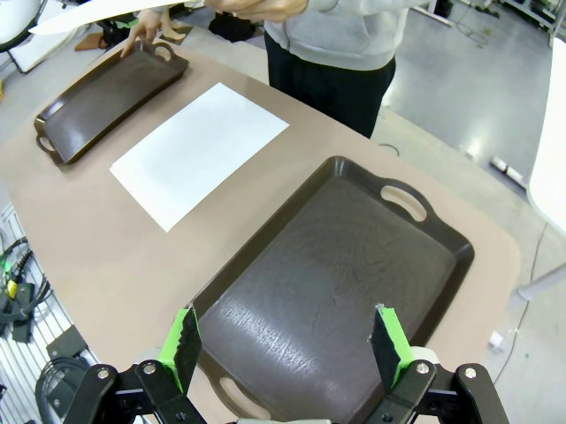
Distance from camera: which is greater, the spot at <411, 125> or the spot at <547, 173>? spot at <411, 125>
depth of the spot at <72, 371>
Measure in m. Number only. 0.51
Please tell me the depth of the spot at <416, 135> as seen from the camera. Measure in m. Number only. 1.75
Could you estimate how far the spot at <40, 360> is from the camera (m)? Number only. 0.52
Work out how far the spot at <470, 87> is from the camera's viewpoint. Measure in m. Number only. 1.98
What's the depth to the spot at <484, 108> (m)? Number only. 1.88
Quick check: how far is the spot at <470, 87> from the spot at <72, 371> (m)? Number only. 2.69
